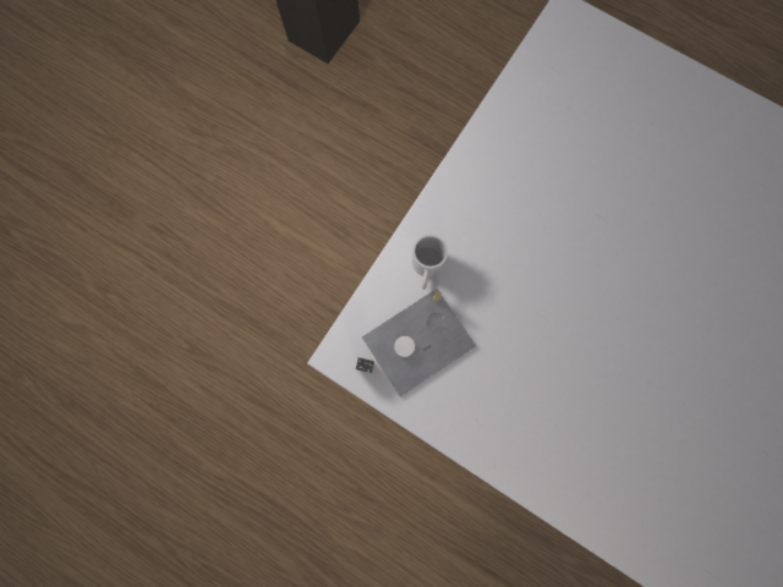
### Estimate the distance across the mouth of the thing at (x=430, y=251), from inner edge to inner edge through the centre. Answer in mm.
63 millimeters

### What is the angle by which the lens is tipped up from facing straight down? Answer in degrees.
10 deg

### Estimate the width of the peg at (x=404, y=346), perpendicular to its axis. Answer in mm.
42 millimeters

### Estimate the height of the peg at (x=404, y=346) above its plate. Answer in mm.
24 millimeters

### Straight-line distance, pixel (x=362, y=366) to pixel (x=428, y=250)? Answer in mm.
295 millimeters

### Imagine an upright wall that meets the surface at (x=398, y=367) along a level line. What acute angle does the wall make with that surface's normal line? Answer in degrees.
0 deg

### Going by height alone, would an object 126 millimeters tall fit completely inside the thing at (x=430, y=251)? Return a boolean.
False

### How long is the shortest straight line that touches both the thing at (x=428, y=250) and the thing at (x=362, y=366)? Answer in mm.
180 millimeters

